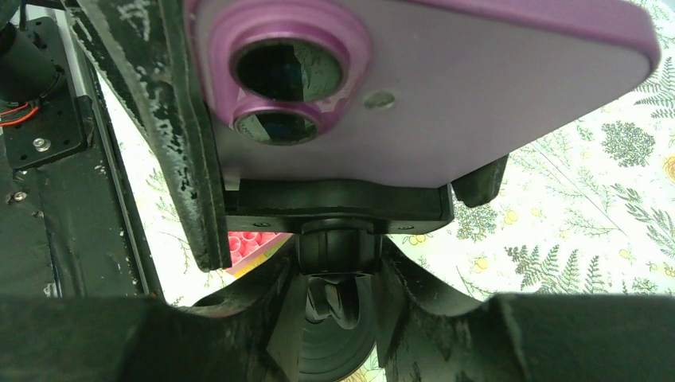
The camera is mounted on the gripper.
The camera's distance to the point at (119, 290) comes out to 30 centimetres.
The direct distance between the point at (95, 272) and the point at (460, 254) works out to 33 centimetres.
The actual distance between the point at (540, 181) and the point at (317, 161) is close to 34 centimetres.
